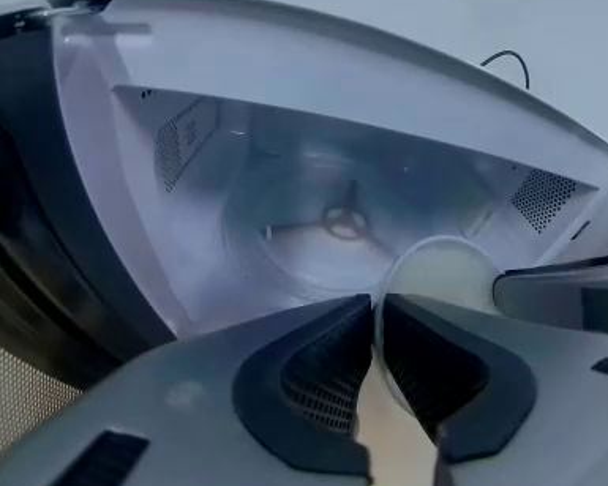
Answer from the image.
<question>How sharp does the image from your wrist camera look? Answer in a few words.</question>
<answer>Somewhat soft and blurry</answer>
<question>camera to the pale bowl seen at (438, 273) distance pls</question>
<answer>It's roughly 12.7 centimeters from the lens.</answer>
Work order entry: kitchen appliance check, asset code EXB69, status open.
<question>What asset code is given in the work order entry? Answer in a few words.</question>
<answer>EXB69</answer>
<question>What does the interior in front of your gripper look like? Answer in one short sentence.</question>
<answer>It is a pale, open cavity with perforated vents on its side walls.</answer>
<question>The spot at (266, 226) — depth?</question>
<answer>About 25.8 centimeters from the camera.</answer>
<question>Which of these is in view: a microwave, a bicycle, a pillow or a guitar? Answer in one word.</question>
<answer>Microwave</answer>
